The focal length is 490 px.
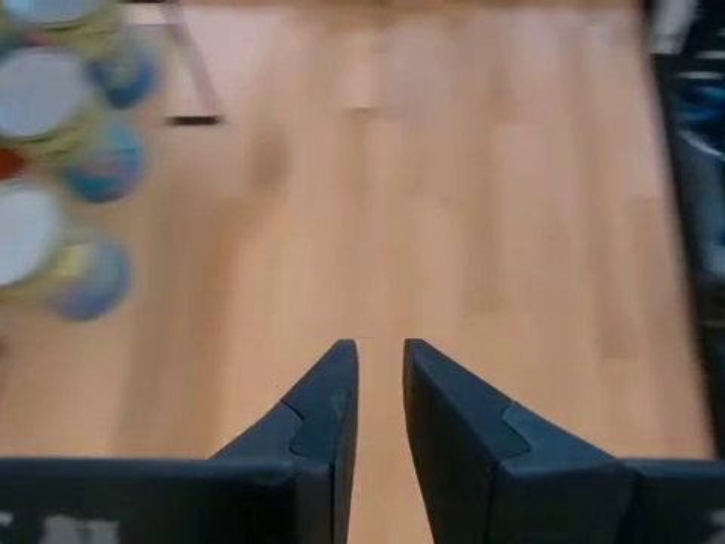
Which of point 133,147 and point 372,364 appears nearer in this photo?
point 133,147

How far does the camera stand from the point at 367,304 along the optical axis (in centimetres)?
51.6

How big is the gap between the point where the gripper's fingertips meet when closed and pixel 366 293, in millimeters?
410

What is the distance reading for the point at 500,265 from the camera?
1.749 ft

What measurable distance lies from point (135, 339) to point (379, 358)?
0.843ft

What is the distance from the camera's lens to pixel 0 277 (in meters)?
0.263

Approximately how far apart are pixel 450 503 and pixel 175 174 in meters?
0.551

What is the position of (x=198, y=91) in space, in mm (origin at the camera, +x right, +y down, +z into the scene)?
(-201, -221, 587)

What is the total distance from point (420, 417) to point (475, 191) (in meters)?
0.498

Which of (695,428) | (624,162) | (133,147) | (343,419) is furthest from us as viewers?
(624,162)

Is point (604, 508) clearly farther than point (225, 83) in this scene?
No

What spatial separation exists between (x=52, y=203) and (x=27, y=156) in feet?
0.195

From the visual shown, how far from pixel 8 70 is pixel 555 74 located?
565 mm

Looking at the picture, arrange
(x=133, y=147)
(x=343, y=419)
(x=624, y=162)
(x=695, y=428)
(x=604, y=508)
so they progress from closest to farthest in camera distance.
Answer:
(x=604, y=508) → (x=343, y=419) → (x=133, y=147) → (x=695, y=428) → (x=624, y=162)

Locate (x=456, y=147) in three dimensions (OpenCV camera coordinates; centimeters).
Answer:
(10.8, -14.4, 57.4)

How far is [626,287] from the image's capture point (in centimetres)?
53.1

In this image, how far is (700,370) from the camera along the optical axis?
0.509 m

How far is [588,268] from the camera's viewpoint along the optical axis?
536 mm

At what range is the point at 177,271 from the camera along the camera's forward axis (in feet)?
1.704

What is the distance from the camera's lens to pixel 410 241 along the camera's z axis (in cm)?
53.8

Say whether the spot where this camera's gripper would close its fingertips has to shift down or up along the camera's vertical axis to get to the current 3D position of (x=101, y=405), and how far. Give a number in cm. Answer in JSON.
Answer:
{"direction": "down", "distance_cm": 8.3}

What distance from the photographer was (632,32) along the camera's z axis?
0.630 m

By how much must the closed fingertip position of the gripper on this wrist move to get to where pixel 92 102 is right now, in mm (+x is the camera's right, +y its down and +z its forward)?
(-182, -133, 204)

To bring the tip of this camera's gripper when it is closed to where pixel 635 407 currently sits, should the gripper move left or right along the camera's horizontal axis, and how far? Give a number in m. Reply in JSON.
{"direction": "right", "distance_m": 0.265}

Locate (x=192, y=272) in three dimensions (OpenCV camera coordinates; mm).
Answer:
(-185, 1, 519)

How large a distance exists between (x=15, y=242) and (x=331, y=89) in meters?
0.414
